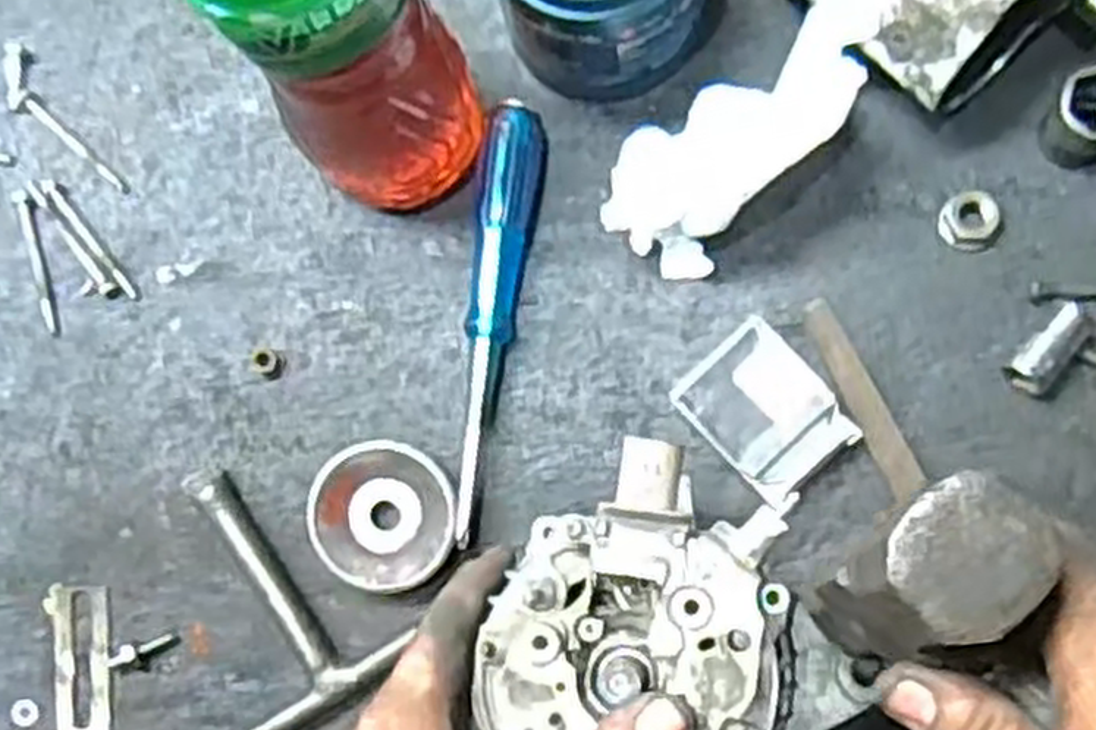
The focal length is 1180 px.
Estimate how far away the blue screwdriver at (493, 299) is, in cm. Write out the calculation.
Edges: (524, 105), (456, 549)
Physical span across the view ≈ 20.3 cm
Span in the image = √((524 − 456)² + (549 − 105)²) = 449 px
Depth = focal length × physical span / span in the image = 1180 × 20.3 / 449 = 53.3 cm
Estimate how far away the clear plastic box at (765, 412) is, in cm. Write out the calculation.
Edges: (710, 352), (822, 471)
Physical span across the view ≈ 7.2 cm
Span in the image = √((822 − 710)² + (471 − 352)²) = 163 px
Depth = focal length × physical span / span in the image = 1180 × 7.2 / 163 = 52.1 cm
